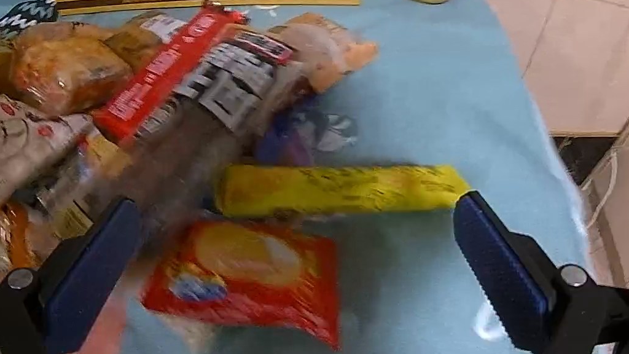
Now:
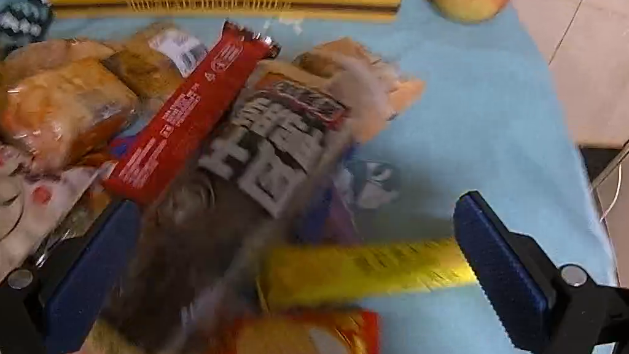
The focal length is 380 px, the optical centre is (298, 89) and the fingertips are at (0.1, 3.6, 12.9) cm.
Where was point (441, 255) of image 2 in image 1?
[386, 177]
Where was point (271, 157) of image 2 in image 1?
[228, 82]
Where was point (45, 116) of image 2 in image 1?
[52, 68]
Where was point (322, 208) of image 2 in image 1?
[279, 140]
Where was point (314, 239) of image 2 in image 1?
[268, 161]
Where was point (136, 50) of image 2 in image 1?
[129, 31]
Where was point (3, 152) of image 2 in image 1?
[15, 105]
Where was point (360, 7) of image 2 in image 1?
out of view
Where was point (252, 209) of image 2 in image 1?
[211, 122]
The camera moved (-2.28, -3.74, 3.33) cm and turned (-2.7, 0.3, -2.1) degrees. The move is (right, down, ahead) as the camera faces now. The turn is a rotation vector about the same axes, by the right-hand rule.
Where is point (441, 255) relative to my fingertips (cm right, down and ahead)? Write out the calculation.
In image 1: (386, 177)
Lens distortion: too large to triangulate
Depth: about 14.6 cm
Right of the camera: about 6.3 cm
Down from the camera: about 7.3 cm
From the fingertips = (right, down, depth) - fingertips = (6.3, 7.3, 14.6) - (0.1, 3.6, 12.9) = (6.2, 3.7, 1.7) cm
Is that point where the fingertips would close? no
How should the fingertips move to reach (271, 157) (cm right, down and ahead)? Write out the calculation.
In image 1: (228, 82)
Lens distortion: small
Corrected for the turn = (228, 82) rotated by (2.7, -0.3, 2.1) degrees = (226, 61)
Disparity in y = 61 - 157 = -96 px
Pixels from centre = 61 - 89 = -28 px
Depth = (focal length * move down - pixels from centre * move ahead) / disparity = (380 * (-3.74) - (-28) * 3.33) / (-96) = (-1421.2 - (-93.24)) / (-96) = -1327.96 / (-96) = 13.8 cm
Right of the camera = (x - centre x) * depth / focal length = (271 - 298) * 13.8 / 380 = -1.0 cm
Down from the camera = (y - centre y) * depth / focal length = (157 - 89) * 13.8 / 380 = 2.5 cm
From the fingertips = (right, down, depth) - fingertips = (-1.0, 2.5, 13.8) - (0.1, 3.6, 12.9) = (-1.1, -1.1, 0.9) cm
Is that point where the fingertips would close? maybe
